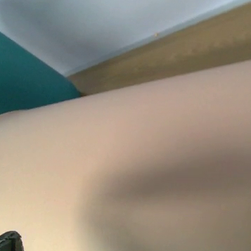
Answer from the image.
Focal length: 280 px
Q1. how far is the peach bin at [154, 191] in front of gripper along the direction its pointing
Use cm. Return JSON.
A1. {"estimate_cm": 2.1}

